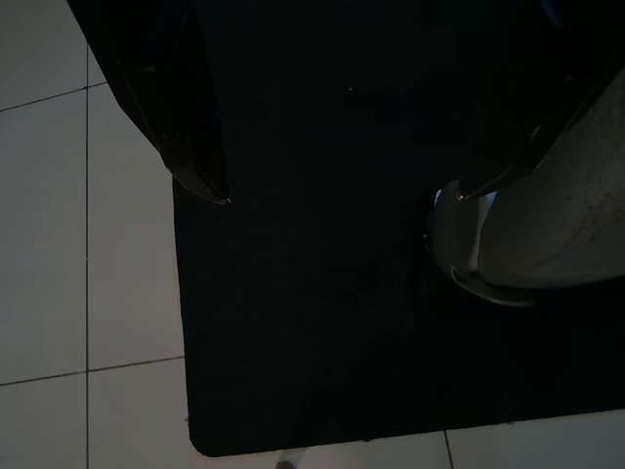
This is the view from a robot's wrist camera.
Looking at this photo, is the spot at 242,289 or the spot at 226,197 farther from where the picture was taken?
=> spot at 242,289
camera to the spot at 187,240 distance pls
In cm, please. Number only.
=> 53.8
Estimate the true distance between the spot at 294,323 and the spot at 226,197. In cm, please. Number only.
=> 40.5
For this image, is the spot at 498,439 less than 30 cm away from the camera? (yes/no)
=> No.
